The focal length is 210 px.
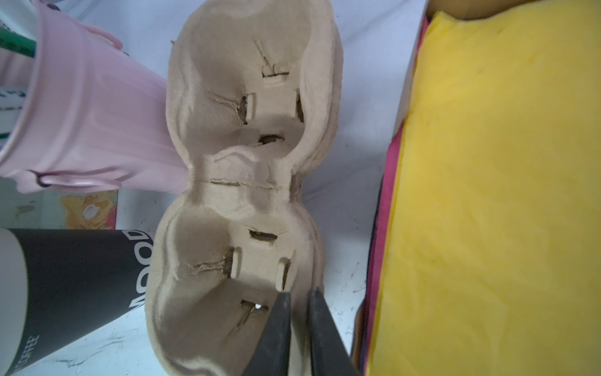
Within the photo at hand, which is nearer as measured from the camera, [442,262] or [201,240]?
[442,262]

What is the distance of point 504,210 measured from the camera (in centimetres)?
8.2

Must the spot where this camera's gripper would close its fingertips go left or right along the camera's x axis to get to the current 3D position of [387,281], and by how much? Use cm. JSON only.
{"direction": "right", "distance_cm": 4.0}

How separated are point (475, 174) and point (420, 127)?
0.095 feet

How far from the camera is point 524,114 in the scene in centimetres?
8.4

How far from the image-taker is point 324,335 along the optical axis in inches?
2.65

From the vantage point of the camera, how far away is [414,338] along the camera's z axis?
0.084m

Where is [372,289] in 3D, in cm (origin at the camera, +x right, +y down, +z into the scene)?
(3.3, 4.4, 9.4)

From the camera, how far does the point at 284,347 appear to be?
0.214 feet

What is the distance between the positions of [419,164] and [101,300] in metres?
0.212

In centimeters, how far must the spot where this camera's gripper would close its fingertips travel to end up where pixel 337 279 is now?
6.3

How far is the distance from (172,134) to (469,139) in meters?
0.152

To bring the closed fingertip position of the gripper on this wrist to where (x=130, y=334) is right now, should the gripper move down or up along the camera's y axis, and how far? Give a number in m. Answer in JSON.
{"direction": "down", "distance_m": 0.089}

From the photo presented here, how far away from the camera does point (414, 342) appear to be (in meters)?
0.084

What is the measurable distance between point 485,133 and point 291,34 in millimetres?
104

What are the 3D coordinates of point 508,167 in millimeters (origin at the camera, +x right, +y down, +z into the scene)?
(84, -6, 84)

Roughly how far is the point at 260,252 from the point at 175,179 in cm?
9.4

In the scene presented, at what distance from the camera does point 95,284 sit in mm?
140

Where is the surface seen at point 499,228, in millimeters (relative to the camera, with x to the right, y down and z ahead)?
(78, 17, 82)

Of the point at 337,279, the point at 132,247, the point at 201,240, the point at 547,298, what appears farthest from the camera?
the point at 132,247

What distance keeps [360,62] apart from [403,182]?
0.106m

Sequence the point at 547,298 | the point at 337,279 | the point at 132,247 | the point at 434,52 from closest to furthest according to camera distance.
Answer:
the point at 547,298
the point at 434,52
the point at 337,279
the point at 132,247

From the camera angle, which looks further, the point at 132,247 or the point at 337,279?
the point at 132,247

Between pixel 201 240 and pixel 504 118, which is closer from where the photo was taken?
pixel 504 118

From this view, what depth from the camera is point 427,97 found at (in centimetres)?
10.0

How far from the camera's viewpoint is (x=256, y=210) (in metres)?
0.108

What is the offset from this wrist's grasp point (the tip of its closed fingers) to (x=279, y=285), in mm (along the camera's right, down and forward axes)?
(-9, 9, 35)
